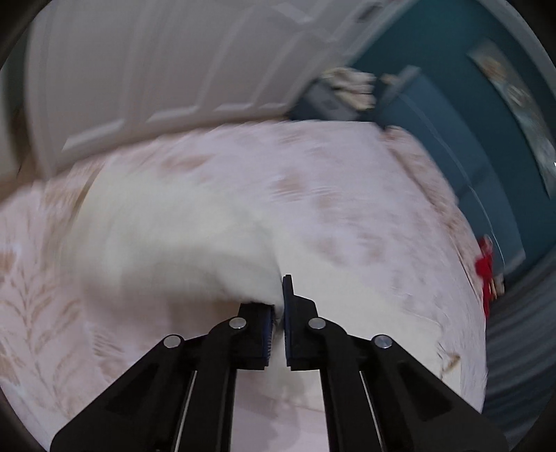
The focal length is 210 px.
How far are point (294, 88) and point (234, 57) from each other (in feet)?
2.252

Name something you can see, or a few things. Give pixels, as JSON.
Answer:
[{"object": "teal wall", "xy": [472, 95]}]

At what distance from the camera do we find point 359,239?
36.4 centimetres

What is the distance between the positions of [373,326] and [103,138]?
1.017 metres

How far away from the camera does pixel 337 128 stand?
660mm

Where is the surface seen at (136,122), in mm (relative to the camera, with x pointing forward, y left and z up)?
(669, 586, 431)

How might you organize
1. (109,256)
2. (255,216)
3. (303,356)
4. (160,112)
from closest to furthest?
(303,356) → (109,256) → (255,216) → (160,112)

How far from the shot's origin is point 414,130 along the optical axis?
1.202 m

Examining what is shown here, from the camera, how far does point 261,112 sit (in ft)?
4.303

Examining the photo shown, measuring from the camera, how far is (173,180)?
0.698 feet

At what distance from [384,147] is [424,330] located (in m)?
0.947

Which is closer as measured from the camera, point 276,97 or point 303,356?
point 303,356

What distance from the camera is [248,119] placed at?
1287 millimetres

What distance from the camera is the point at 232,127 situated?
12.88 inches

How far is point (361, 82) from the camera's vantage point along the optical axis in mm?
1250

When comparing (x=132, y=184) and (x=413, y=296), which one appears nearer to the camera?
(x=132, y=184)

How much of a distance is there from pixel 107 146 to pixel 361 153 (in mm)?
990

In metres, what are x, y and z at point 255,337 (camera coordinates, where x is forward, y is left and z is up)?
(0.071, 0.008, -0.041)
